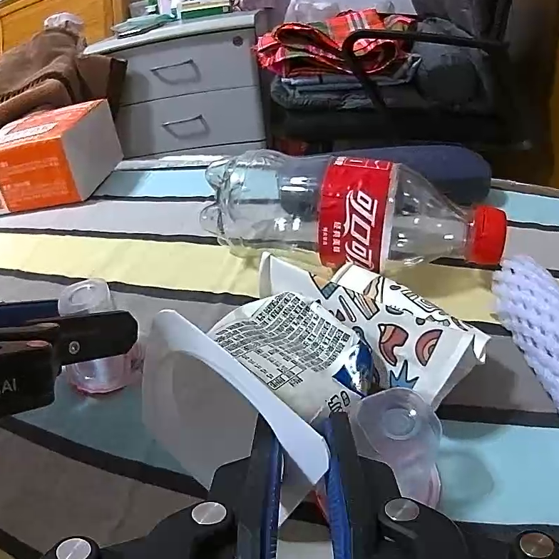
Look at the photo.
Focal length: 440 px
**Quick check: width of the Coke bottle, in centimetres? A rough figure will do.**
5 centimetres

